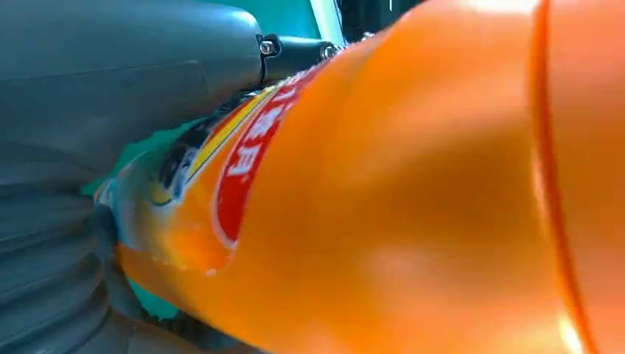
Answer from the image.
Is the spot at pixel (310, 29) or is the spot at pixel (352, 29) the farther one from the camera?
The spot at pixel (352, 29)
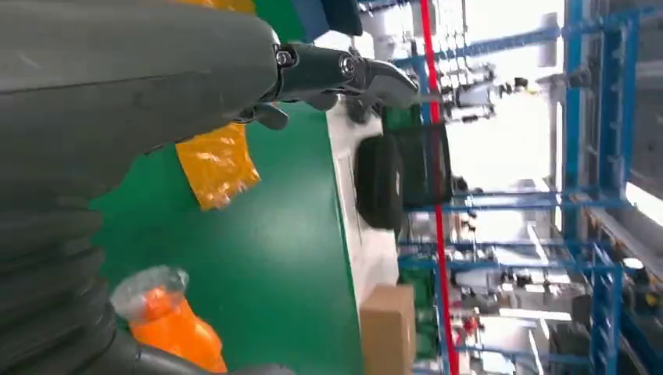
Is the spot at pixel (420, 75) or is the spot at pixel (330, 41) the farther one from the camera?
The spot at pixel (420, 75)
